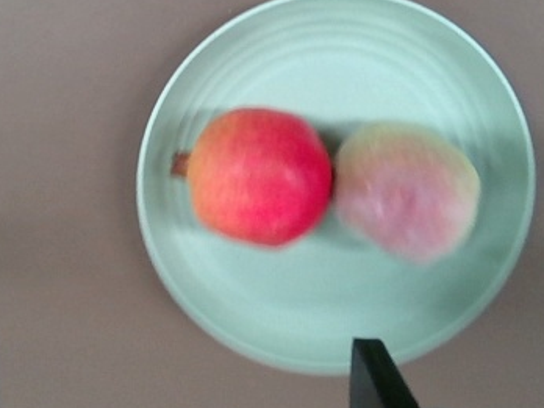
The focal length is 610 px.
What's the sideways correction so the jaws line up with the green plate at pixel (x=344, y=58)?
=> 8.7 cm to the right or so.
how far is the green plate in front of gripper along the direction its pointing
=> Estimated 20.2 cm.
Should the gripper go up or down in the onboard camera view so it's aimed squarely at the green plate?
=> Head up to aim at the green plate.
